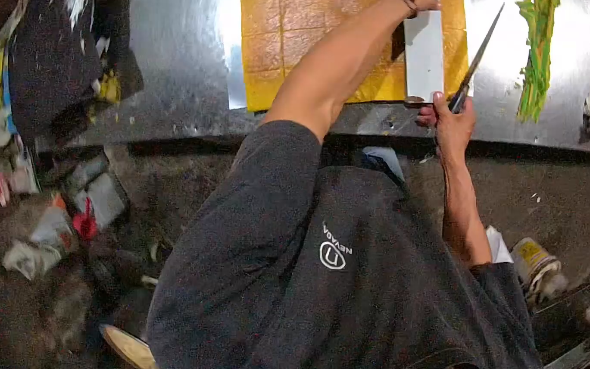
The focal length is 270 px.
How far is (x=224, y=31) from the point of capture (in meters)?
0.432

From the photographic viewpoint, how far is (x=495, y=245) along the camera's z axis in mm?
1322

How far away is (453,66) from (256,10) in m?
0.371

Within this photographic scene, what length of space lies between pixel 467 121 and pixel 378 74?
6.97 inches

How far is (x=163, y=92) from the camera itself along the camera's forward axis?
0.490 meters

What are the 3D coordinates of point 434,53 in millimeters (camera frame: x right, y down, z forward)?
(232, -229, 371)

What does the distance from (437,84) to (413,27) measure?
0.367 feet

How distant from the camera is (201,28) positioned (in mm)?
433

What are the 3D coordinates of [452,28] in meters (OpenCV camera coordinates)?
(0.271, -0.287, 0.356)

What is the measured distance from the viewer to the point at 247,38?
415mm

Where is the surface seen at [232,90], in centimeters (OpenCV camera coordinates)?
(-12.5, -17.6, 48.0)

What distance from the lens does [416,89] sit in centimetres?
40.1

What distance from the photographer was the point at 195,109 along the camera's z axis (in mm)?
502

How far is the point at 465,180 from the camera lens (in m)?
0.365

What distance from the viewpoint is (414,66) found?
15.17 inches
